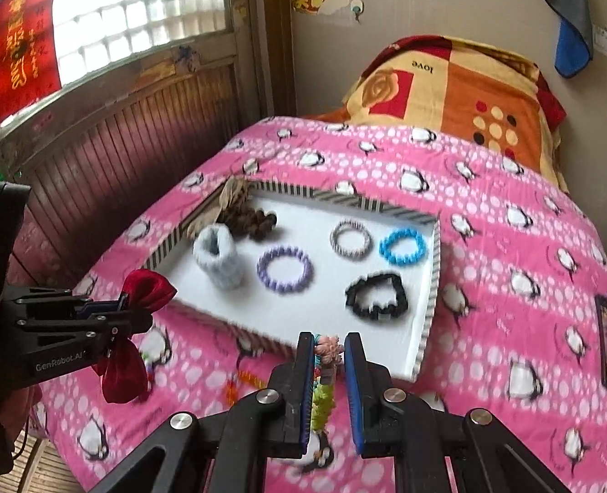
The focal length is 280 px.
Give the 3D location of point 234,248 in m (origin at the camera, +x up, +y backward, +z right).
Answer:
(-0.001, -0.310, -0.077)

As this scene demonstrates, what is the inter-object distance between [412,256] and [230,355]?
242 mm

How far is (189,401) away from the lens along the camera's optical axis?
0.751 feet

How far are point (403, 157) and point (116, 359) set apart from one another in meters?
0.52

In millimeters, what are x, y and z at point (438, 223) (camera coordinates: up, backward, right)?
(32, -329, 172)

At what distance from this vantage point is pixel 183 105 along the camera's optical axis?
1.931 feet

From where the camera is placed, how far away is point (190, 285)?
0.33m

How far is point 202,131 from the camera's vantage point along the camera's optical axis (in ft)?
2.23

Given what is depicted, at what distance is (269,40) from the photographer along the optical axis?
0.69 m

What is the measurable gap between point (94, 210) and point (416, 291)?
0.60 meters

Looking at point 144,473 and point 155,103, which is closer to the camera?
point 144,473

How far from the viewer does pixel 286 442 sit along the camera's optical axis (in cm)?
5.9

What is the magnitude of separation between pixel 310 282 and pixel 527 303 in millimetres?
282

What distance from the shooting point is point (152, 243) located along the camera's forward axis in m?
0.40

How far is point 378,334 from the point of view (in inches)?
10.50

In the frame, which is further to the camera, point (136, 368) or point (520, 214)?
point (520, 214)

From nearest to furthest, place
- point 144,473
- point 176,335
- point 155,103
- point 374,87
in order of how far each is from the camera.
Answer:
point 144,473 < point 176,335 < point 155,103 < point 374,87

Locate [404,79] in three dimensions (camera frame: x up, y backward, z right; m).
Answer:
(0.409, -0.560, 0.233)

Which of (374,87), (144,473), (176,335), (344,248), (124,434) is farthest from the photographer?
(374,87)

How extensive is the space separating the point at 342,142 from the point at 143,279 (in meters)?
0.47

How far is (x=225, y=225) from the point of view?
1.223 ft

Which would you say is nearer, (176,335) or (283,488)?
(283,488)

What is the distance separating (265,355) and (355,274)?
0.14m
